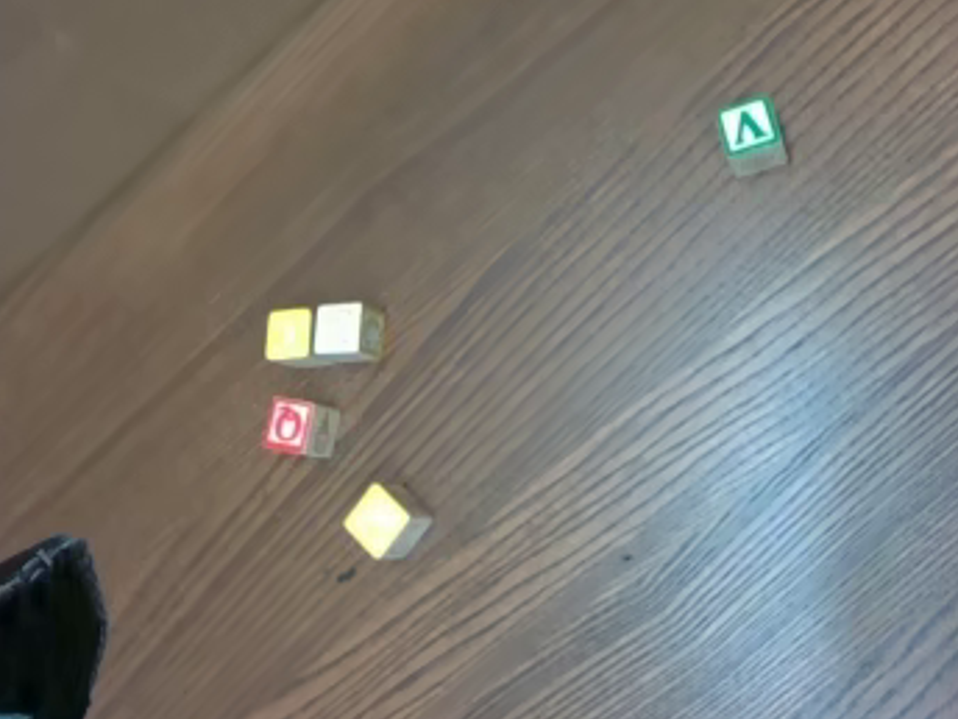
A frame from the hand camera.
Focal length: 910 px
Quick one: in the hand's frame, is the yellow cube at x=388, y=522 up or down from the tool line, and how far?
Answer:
26.4 centimeters down.
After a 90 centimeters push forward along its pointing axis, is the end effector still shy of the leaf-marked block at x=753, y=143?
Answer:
No.
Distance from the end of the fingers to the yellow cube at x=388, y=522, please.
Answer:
About 41.7 centimeters.
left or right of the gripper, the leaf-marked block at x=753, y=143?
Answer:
Right.
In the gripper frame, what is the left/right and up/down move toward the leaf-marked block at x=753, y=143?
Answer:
11.2 centimeters right, 7.1 centimeters down.
